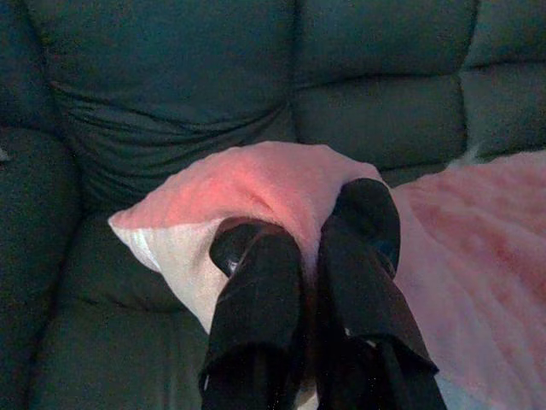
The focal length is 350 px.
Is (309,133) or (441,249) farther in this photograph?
(309,133)

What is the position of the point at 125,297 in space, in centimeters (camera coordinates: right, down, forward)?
(-22.4, 13.9, 51.3)

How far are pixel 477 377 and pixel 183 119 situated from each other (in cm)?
66.4

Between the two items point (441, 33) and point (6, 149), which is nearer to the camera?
point (6, 149)

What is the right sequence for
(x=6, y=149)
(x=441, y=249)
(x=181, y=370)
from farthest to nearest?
(x=6, y=149)
(x=181, y=370)
(x=441, y=249)

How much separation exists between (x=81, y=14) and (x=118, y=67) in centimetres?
9.6

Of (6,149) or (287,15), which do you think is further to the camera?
(287,15)

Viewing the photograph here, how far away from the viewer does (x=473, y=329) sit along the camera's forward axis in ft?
0.400

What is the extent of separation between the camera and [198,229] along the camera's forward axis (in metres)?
0.116

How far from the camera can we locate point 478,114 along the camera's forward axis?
39.13 inches

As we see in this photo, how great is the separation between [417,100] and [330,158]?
2.995 ft

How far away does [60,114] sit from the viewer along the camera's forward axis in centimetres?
67.0

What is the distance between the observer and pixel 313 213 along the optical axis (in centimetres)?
8.8

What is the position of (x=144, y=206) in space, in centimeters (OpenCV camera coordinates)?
(-6.4, 0.1, 16.9)

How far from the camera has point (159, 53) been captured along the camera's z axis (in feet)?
2.068

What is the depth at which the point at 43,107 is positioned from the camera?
0.666 m

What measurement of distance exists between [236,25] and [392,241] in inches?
26.88

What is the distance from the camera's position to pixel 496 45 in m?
0.966

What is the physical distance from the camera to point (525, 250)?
0.153m

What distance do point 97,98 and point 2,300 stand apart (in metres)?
0.393

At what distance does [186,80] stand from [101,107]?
6.49 inches

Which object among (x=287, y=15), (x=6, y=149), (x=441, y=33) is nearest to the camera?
(x=6, y=149)

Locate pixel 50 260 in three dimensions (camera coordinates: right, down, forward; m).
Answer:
(-0.333, 0.084, 0.508)
